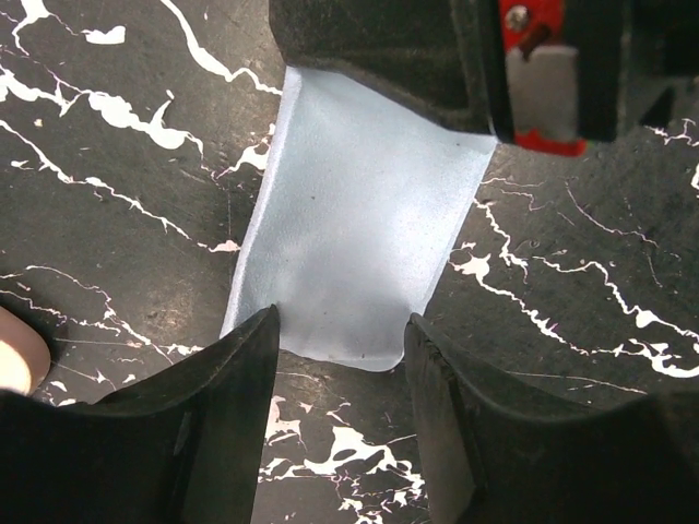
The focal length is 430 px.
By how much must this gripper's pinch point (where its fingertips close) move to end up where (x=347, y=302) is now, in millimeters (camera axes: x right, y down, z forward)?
(4, -6, 1)

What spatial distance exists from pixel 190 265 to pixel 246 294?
2.1cm

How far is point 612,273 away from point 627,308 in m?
0.02

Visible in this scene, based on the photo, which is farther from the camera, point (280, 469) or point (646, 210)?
point (280, 469)

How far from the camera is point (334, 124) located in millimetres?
129

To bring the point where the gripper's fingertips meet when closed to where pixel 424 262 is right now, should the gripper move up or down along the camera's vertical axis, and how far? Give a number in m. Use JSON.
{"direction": "up", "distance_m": 0.020}

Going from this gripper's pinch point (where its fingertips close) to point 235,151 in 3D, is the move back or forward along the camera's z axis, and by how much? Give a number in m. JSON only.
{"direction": "back", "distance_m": 0.018}

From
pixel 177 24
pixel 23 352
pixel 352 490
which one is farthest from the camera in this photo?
pixel 352 490

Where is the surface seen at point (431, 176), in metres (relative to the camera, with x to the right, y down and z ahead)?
(0.028, -0.028, 0.135)

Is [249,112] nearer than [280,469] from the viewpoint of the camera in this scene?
Yes

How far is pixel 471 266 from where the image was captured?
0.483ft

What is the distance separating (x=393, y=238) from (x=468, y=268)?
0.093 feet

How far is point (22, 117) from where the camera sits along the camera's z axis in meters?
0.12

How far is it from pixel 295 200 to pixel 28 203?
8.5cm

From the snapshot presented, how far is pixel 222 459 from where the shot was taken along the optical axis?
0.09 metres

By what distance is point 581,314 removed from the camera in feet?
0.51

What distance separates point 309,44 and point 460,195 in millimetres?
68

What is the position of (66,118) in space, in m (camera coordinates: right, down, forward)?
(-0.082, -0.043, 0.126)

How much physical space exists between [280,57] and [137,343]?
109 mm

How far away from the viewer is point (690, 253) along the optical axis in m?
0.15

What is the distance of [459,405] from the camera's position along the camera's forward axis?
75 millimetres

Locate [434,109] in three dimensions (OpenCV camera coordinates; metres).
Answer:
(0.013, -0.022, 0.061)

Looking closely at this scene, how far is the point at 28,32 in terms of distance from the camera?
0.12 m

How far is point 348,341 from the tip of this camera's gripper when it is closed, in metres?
0.01

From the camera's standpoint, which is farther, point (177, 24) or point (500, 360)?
point (500, 360)

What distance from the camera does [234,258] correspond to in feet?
0.47

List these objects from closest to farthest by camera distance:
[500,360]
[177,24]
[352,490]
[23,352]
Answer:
[177,24] < [23,352] < [500,360] < [352,490]
